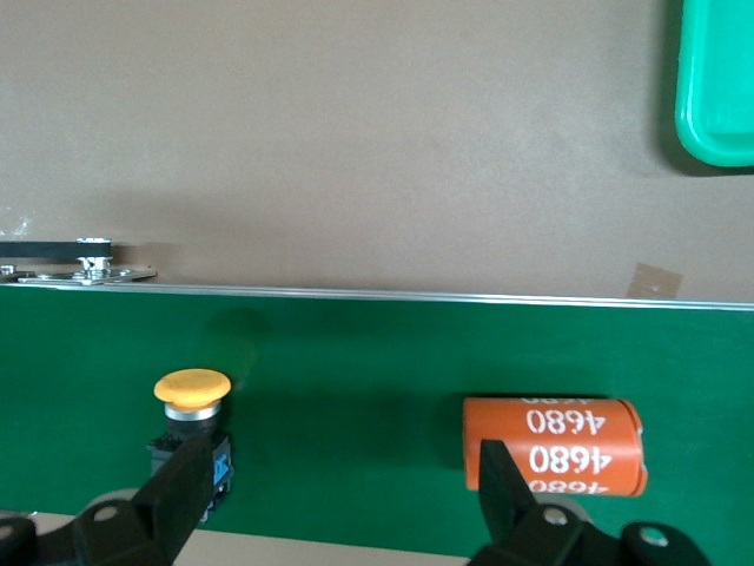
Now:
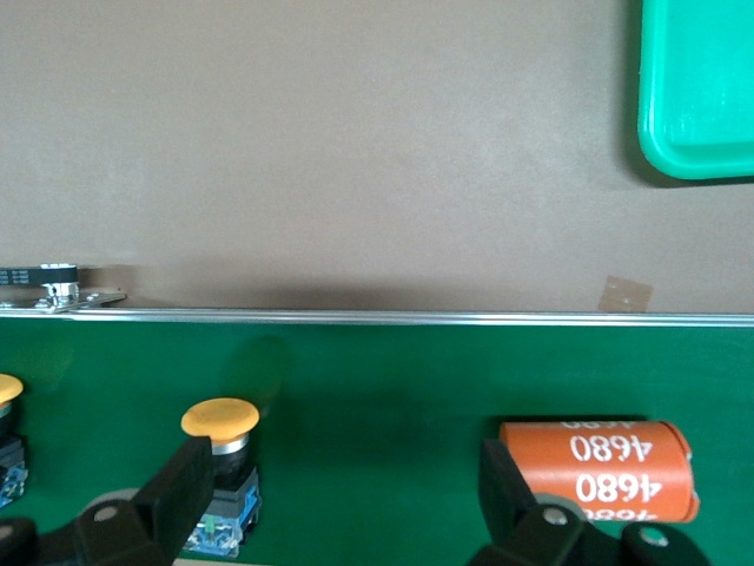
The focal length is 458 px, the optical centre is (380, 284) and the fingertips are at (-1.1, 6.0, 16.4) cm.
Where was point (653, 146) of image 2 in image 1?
[690, 133]
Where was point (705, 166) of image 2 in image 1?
[742, 154]
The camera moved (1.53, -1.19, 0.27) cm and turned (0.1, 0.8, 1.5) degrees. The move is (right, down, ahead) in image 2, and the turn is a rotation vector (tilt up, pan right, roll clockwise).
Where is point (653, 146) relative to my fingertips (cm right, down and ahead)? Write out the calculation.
In image 1: (690, 133)
Lens distortion: small
With the camera's turn undone = (690, 133) rotated by (-0.1, -0.8, -1.5) degrees = (677, 127)
Shift in x = 677 - 653 = 24 px
Pixels from centre = 677 - 380 = 297 px
Depth = (focal length * move right - pixels from centre * move ahead) / shift = (458 * 1.53 - 297 * 0.27) / 24 = (700.74 - 80.19) / 24 = 620.55 / 24 = 25.9 cm
Right of the camera ≈ 15.7 cm
Down from the camera ≈ -7.9 cm
From the fingertips = (right, down, depth) - fingertips = (15.7, -7.9, 25.9) - (-1.1, 6.0, 16.4) = (16.8, -13.9, 9.5) cm
Is that point where the fingertips would close? no
